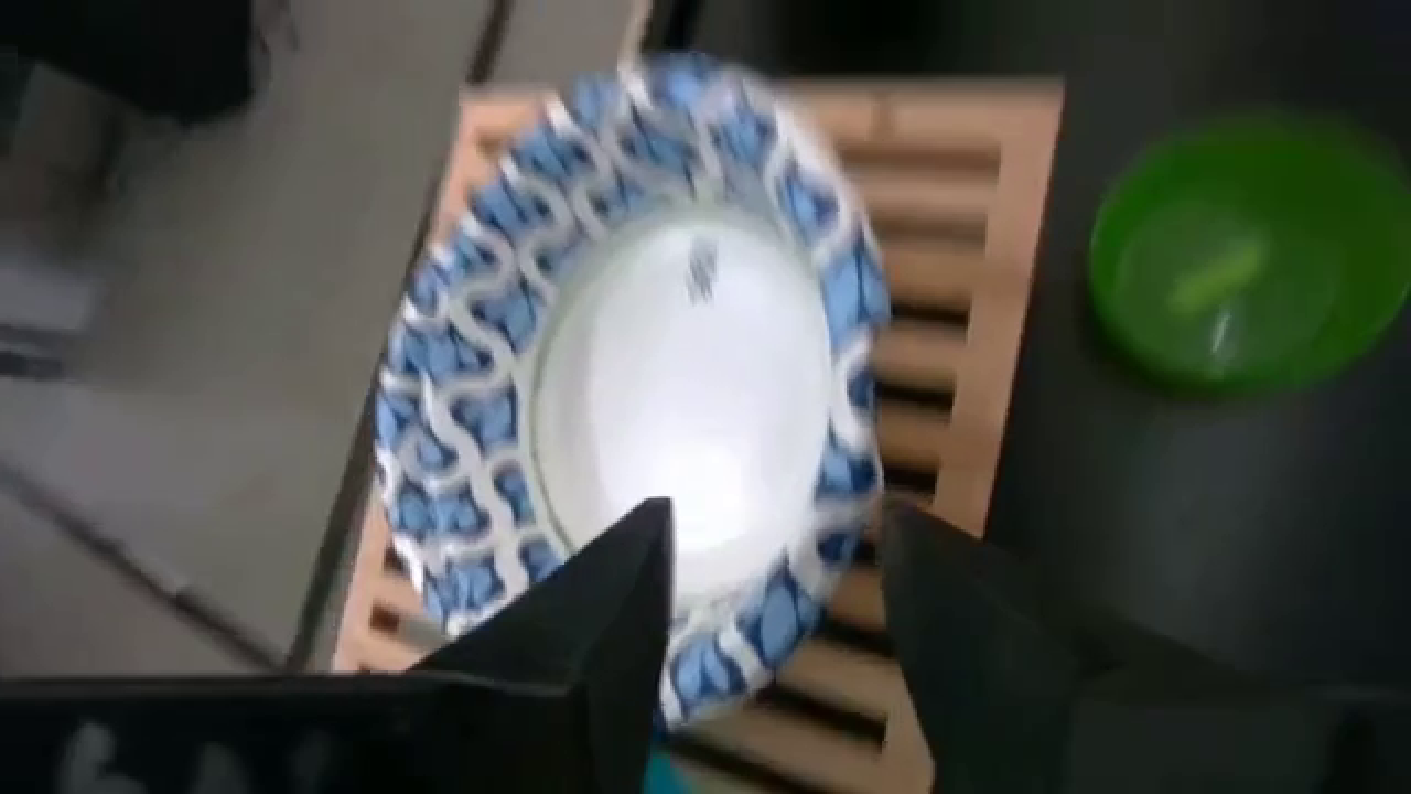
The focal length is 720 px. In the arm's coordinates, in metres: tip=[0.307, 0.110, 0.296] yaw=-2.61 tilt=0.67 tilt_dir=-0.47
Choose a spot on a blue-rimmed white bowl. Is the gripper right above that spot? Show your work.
Blue-rimmed white bowl: pixel (651, 387)
Where the gripper would land: (957, 542)
Offset right in the image ≈ -0.086 m
Offset up in the image ≈ 0.054 m
Image right, in the arm's axes = (cos(yaw), sin(yaw)) = (cos(-2.61), sin(-2.61)) = (-0.862, -0.507)
Image up, in the arm's axes = (-sin(yaw), cos(yaw)) = (0.507, -0.862)
Move = offset right · image right + offset up · image up = -0.086 · (-0.862, -0.507) + 0.054 · (0.507, -0.862) = (0.102, -0.003) m
Target = tip + move = (0.307, 0.110) + (0.102, -0.003) = (0.409, 0.107) m
Length of the move = √(0.102² + (-0.003)²) = 0.102 m
Lined up (within 0.02 m)? 0.102 ≥ 0.02, so no
